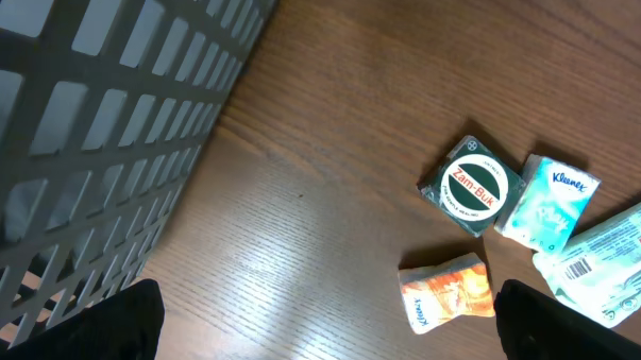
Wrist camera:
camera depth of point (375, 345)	33.4 centimeters.
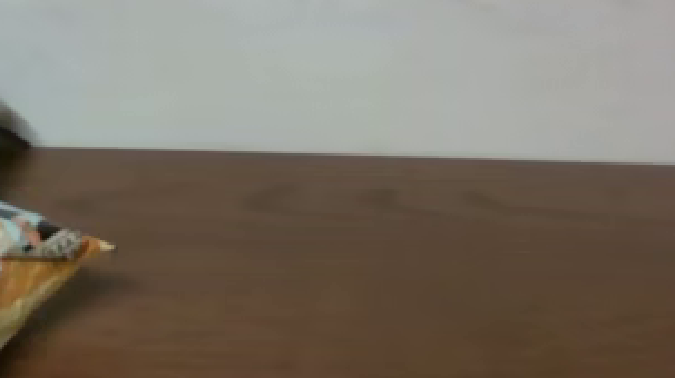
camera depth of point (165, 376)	35.2 centimeters.
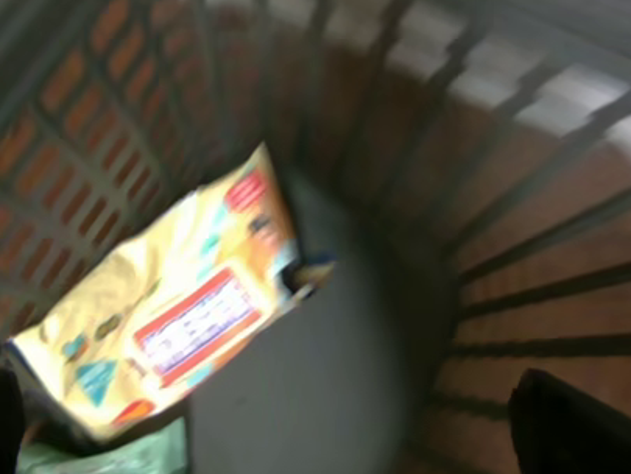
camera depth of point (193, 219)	34.2 centimeters.
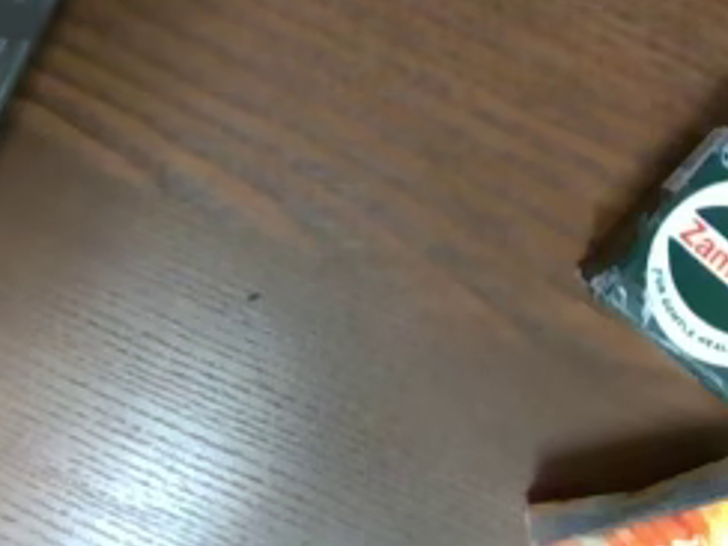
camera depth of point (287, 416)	32.7 centimeters.
